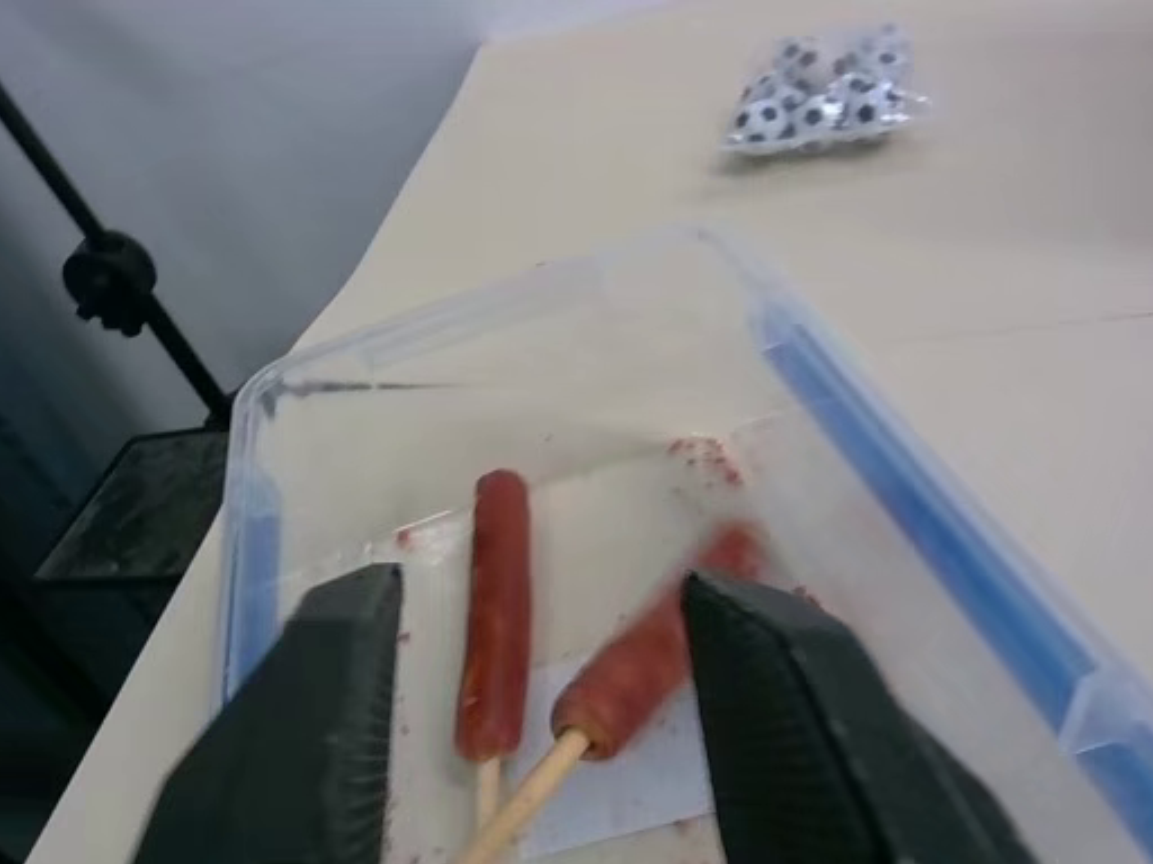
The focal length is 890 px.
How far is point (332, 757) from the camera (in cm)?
6.8
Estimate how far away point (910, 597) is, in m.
0.21
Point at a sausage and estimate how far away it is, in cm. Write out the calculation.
Location: (498, 608)
Edge pixels: (469, 614), (530, 619)
Size in the image = sqrt((530 - 469)**2 + (619 - 614)**2) = 61 px
Actual size ~ 1.6 cm
Depth = focal length * actual size / size in the image = 890 * 1.6 / 61 = 23.3 cm
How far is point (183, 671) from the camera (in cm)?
26.9
